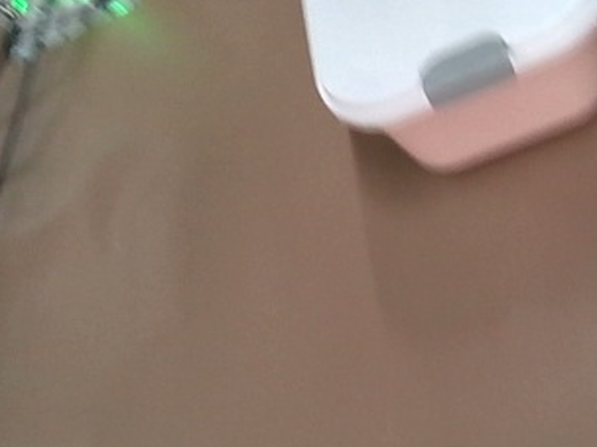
How far back from the point at (469, 71) is the point at (249, 213) along the optical axis (inches)?
=> About 10.8 in.
Depth reading at the point at (511, 191) (inches)?
=> About 25.8 in.
Between the point at (249, 213) and the point at (361, 371), how far is it (inches)?
=> About 8.9 in.
Work out which of the point at (12, 424) and the point at (361, 371) is closer to the camera.
=> The point at (361, 371).
Tell me the distance from the camera to the point at (40, 253). (in inches)
=> About 37.8 in.
Where along the depth axis is the point at (67, 276), counting from the camera (inches)?
=> About 36.2 in.
